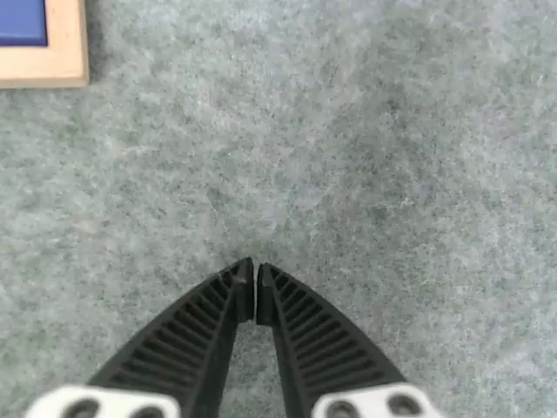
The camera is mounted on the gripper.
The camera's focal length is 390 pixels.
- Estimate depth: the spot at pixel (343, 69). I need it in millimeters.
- 145 mm.
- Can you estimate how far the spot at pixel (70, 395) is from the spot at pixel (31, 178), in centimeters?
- 8.0 cm.
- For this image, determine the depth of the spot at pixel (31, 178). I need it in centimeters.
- 12.3 cm.
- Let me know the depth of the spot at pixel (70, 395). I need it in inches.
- 2.7 in.
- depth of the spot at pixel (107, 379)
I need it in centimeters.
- 7.7 cm.
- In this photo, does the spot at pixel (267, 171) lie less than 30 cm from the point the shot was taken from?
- Yes.
